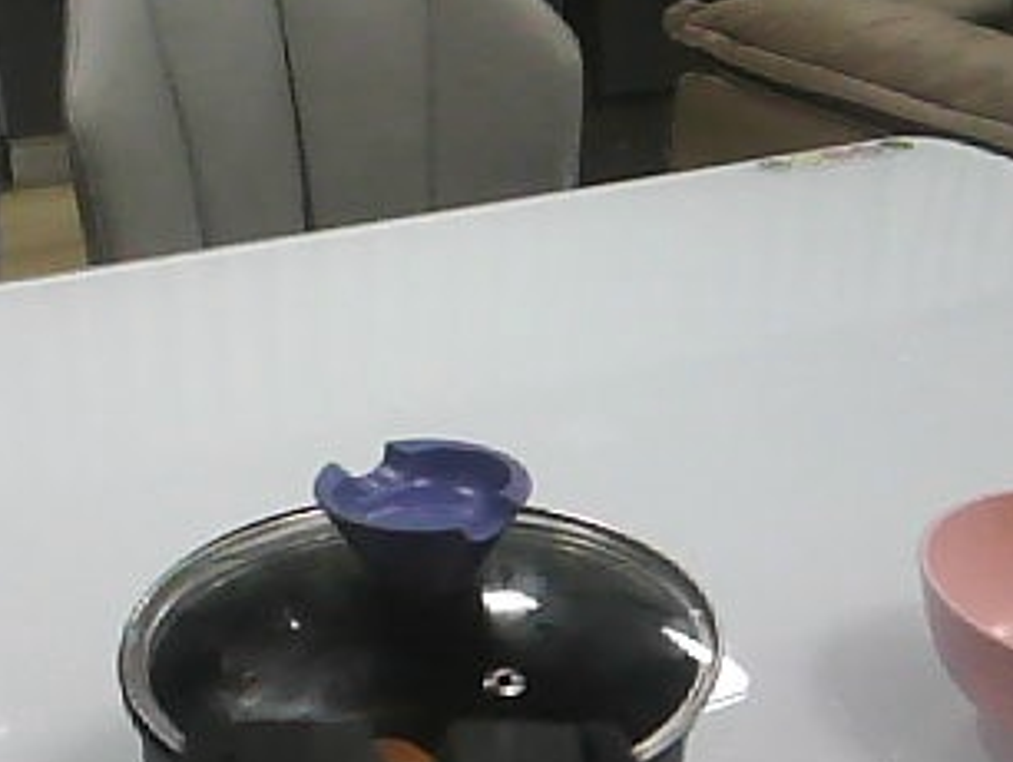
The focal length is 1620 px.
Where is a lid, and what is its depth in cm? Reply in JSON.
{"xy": [577, 627], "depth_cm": 46.4}
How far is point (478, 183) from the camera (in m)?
1.49
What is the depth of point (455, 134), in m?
1.48
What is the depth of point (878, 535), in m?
0.70
